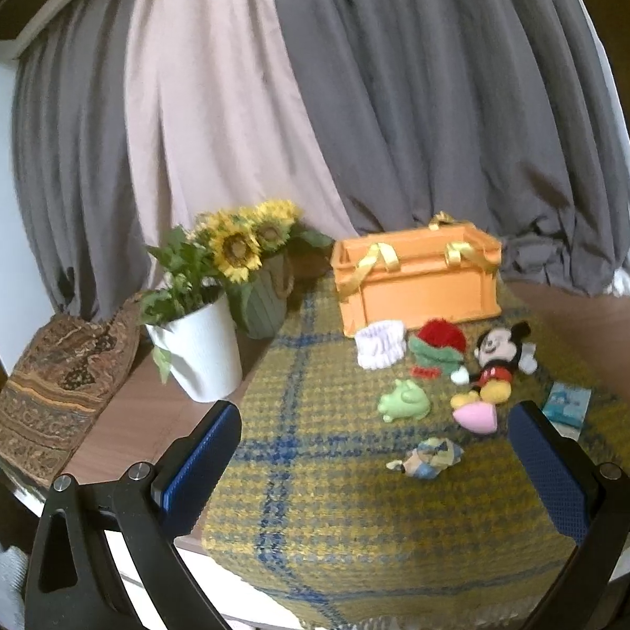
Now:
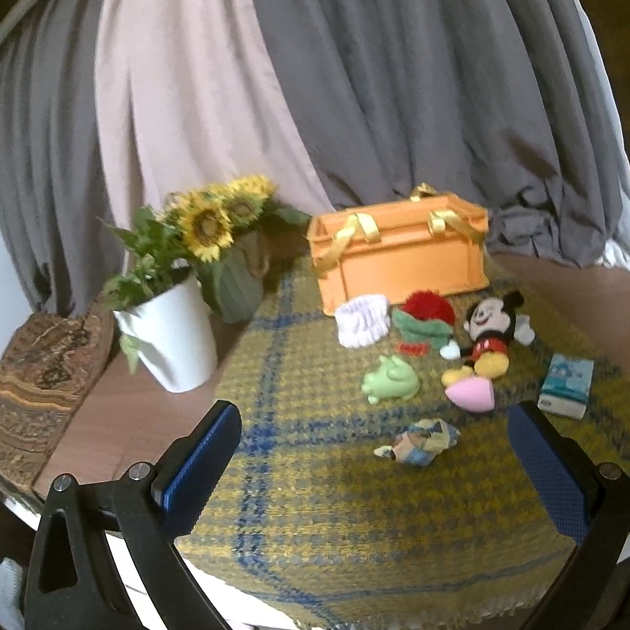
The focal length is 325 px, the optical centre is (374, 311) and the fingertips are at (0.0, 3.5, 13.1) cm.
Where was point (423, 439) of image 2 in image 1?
[430, 456]
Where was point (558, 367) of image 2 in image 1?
[557, 395]
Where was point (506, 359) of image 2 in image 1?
[509, 387]
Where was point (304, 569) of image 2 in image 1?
[317, 567]
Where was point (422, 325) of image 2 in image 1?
[435, 351]
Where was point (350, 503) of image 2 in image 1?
[362, 510]
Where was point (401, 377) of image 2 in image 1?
[413, 400]
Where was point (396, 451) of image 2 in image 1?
[406, 466]
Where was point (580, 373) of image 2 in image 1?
[578, 401]
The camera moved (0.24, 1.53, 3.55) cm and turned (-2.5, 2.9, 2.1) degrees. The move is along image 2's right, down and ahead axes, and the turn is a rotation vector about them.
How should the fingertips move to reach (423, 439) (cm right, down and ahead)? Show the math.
Same point in image 1: (430, 456)
Lens distortion: too large to triangulate
Depth: about 25.6 cm
Right of the camera: about 4.2 cm
Down from the camera: about 10.8 cm
From the fingertips = (right, down, depth) - fingertips = (4.2, 10.8, 25.6) - (0.0, 3.5, 13.1) = (4.2, 7.3, 12.5) cm
If I closed now, would that point be between the fingertips? no
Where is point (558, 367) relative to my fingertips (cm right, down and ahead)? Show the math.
Same point in image 1: (557, 395)
Lens distortion: too large to triangulate
Depth: about 30.3 cm
Right of the camera: about 19.7 cm
Down from the camera: about 6.0 cm
From the fingertips = (right, down, depth) - fingertips = (19.7, 6.0, 30.3) - (0.0, 3.5, 13.1) = (19.7, 2.5, 17.2) cm
If I closed now, would that point be between the fingertips? no
